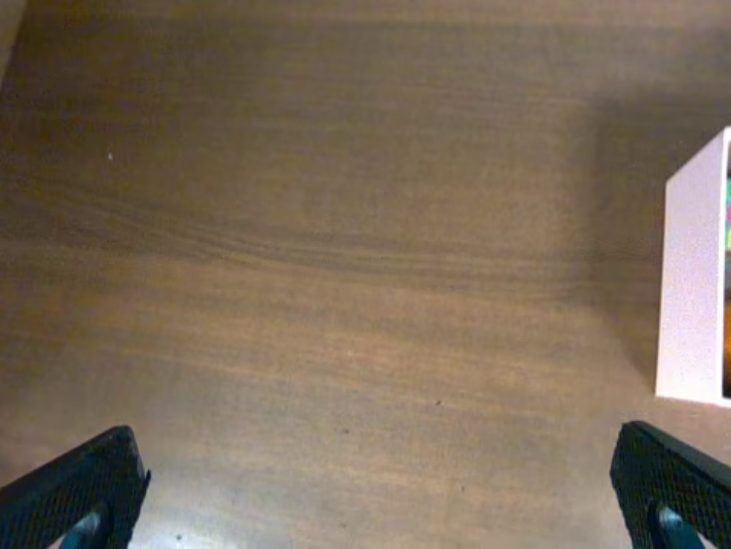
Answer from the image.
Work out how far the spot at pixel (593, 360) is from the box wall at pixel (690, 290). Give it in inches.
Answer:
Looks like 3.8 inches.
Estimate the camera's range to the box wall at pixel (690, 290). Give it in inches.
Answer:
It's about 13.8 inches away.
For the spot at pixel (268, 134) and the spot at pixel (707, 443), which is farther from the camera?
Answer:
The spot at pixel (268, 134), by depth.
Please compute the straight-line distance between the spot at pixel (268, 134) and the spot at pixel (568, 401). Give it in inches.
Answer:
Roughly 15.1 inches.
